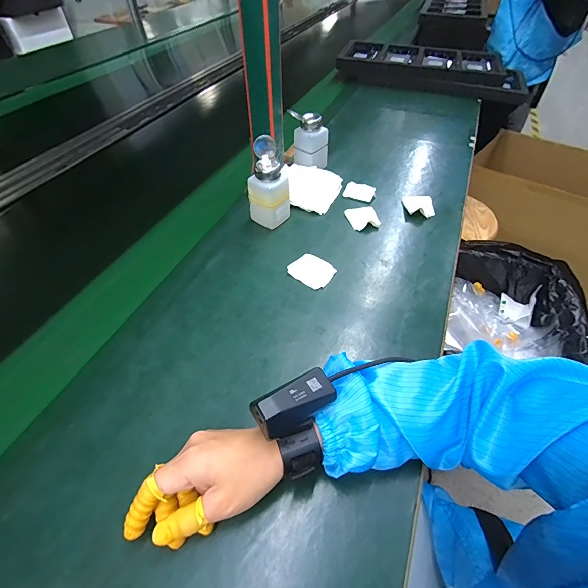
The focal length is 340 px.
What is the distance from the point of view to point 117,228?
109.3 centimetres

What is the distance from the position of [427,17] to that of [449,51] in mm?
204

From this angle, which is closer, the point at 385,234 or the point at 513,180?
the point at 385,234

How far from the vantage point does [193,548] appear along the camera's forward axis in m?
0.286

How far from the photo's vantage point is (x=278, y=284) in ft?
1.592

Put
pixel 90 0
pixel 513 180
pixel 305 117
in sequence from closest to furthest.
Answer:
pixel 305 117 → pixel 513 180 → pixel 90 0

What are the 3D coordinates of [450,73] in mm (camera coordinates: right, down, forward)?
(441, -621, 948)

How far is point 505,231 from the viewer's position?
3.973 ft

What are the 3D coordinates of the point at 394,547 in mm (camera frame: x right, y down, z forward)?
(86, 217, 286)

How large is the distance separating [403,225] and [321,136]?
0.230 meters

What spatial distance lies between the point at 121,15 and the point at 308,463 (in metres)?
2.346

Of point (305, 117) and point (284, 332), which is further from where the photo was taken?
point (305, 117)

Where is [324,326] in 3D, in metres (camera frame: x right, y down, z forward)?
(0.039, 0.043, 0.438)

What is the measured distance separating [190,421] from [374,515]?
0.668 feet

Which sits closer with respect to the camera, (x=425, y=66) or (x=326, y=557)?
(x=326, y=557)

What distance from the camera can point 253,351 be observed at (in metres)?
0.414

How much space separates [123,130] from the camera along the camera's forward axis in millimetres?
827

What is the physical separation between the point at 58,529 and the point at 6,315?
0.864 meters

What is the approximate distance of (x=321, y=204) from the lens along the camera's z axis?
1.958ft

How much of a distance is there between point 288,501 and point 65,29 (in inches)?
89.12

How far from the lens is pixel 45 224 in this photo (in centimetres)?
103.5

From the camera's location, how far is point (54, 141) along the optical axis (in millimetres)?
1554

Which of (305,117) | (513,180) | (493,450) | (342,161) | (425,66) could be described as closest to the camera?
(493,450)
